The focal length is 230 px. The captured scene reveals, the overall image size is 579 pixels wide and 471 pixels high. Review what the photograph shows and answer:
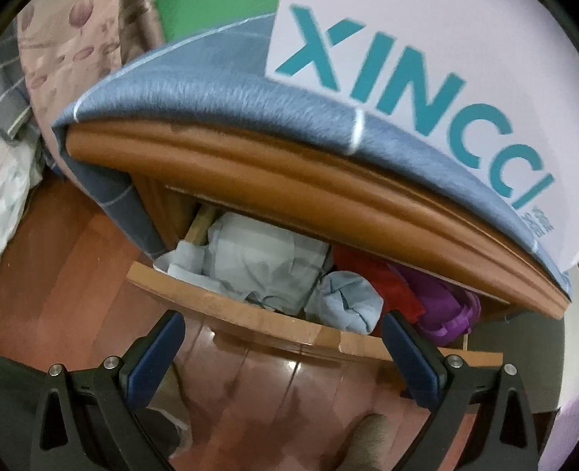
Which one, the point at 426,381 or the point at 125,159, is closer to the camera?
the point at 426,381

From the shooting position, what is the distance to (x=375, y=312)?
0.170 m

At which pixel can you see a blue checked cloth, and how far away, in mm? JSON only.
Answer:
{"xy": [216, 80], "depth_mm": 77}

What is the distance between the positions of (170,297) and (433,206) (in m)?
0.152

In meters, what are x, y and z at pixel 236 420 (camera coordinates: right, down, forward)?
(-0.111, 0.394, 0.374)

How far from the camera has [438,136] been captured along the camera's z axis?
0.097 metres

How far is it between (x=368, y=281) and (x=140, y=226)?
242mm

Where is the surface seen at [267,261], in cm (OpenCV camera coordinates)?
(-2.1, 2.5, 22.6)

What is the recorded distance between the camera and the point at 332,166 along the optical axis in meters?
0.088

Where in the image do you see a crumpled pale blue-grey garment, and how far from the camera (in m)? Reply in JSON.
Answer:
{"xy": [261, 259], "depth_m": 0.226}

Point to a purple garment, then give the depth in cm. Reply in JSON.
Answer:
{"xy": [443, 309], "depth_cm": 18.9}

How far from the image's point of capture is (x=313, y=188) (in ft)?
0.304

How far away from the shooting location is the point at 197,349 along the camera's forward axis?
43.8 cm

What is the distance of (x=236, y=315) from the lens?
0.420 feet

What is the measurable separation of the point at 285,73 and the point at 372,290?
0.551 ft

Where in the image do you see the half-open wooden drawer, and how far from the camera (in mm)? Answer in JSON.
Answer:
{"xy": [268, 320], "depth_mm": 130}

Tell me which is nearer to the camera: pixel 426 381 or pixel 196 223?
pixel 426 381

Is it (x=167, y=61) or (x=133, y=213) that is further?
(x=133, y=213)

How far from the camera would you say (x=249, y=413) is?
15.29 inches

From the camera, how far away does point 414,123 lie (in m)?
0.097

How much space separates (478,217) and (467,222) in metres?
0.011
